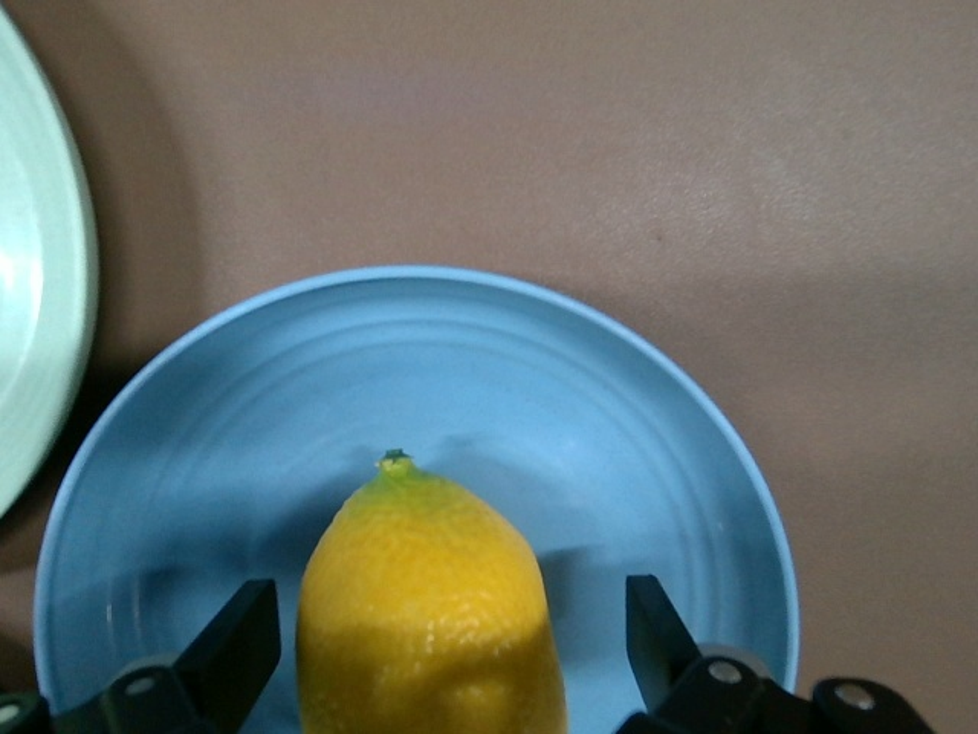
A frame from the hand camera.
[request] What lateral and vertical jog brings the TCP onto the line toward the blue plate at (208, 480)? A rough figure will do. Use a full sentence.
[reply] To point right at the blue plate at (208, 480), I need to shift 7 cm left and 3 cm up.
[request] gap between jaw tips and the lemon? A rough figure will do. Use a full sentence.
[reply] The straight-line distance between the gripper tips and the lemon is 5 cm.
